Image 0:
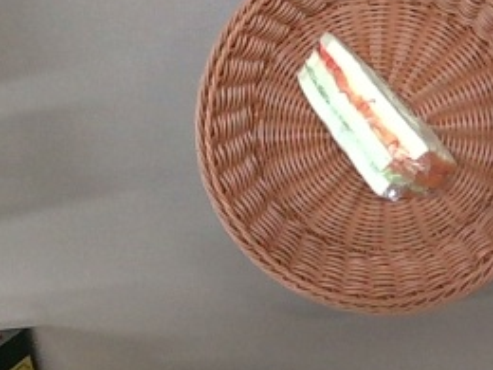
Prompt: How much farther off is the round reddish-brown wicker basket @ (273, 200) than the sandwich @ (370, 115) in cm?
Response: 10.7 centimeters

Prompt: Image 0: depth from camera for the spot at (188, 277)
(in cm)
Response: 68.1 centimeters

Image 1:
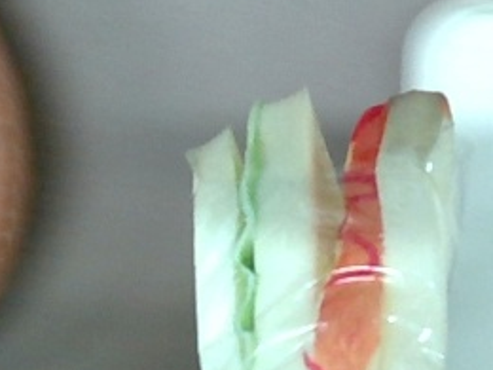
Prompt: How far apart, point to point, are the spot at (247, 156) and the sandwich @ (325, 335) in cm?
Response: 3.7 centimeters

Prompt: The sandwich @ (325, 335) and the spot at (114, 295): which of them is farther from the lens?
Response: the spot at (114, 295)

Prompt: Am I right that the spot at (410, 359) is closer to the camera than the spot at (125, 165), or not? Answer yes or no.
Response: yes

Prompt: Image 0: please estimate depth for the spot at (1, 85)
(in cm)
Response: 68.9 centimeters

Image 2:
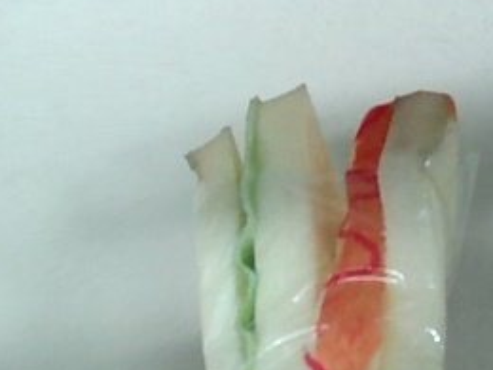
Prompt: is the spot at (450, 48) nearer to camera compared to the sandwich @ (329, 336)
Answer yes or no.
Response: no

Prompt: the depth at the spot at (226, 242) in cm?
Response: 12.9 centimeters

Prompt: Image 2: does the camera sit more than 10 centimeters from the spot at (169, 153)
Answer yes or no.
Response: yes

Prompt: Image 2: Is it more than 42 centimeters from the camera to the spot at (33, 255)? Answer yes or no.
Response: no

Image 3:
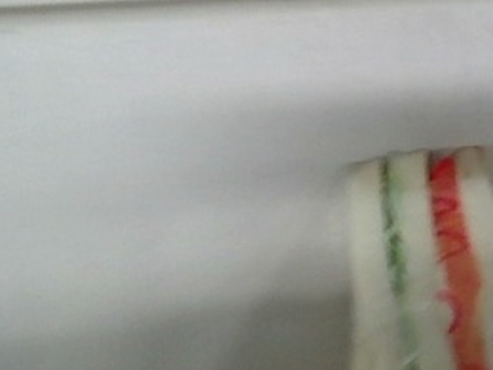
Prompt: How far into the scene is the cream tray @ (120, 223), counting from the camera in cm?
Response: 27.6 centimeters

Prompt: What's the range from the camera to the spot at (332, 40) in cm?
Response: 25.6 centimeters

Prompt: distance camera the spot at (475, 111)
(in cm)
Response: 25.7 centimeters

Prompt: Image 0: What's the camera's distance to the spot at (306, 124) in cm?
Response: 62.8 centimeters

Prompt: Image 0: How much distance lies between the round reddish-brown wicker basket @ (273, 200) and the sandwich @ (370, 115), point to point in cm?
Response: 14.1 centimeters

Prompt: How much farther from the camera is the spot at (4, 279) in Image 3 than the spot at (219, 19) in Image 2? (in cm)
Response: 6.5 centimeters

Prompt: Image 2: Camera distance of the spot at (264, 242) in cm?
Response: 12.3 centimeters

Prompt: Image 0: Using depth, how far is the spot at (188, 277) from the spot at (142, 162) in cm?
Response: 11.0 centimeters

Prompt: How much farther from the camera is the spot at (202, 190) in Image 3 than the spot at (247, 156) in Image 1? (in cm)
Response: 13.7 centimeters

